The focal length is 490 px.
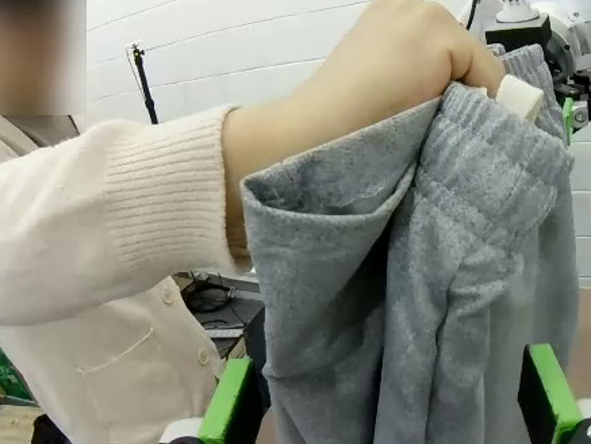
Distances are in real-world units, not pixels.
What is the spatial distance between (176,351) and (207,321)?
1.97 m

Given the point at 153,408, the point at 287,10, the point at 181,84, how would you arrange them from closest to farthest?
1. the point at 153,408
2. the point at 287,10
3. the point at 181,84

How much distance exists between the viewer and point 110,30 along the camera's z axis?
2.23 meters

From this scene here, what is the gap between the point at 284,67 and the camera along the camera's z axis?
1.93m

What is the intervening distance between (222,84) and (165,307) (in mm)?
1589

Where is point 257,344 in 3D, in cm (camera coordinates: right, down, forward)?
(-12.0, 37.6, 147.5)

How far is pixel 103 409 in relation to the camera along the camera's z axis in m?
0.58

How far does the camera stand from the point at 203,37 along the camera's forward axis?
2.03 meters

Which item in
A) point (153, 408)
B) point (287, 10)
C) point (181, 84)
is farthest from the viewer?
point (181, 84)

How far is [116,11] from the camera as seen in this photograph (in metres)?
2.17

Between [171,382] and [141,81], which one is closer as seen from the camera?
[171,382]

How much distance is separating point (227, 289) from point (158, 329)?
221.7cm

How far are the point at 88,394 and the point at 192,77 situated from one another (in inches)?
71.51

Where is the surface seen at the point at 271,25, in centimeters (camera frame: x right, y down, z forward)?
(-10.9, -79.7, 188.0)

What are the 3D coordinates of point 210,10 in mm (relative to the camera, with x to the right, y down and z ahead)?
(-382, -909, 1963)

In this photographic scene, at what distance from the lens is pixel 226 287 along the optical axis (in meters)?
2.87

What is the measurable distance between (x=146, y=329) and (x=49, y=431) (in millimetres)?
1784

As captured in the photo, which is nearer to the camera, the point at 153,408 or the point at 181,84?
the point at 153,408

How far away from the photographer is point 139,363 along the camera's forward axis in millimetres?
614

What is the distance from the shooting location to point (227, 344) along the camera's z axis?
93.43 inches

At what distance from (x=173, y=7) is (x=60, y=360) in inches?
74.13

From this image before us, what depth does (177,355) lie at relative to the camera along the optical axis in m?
0.68
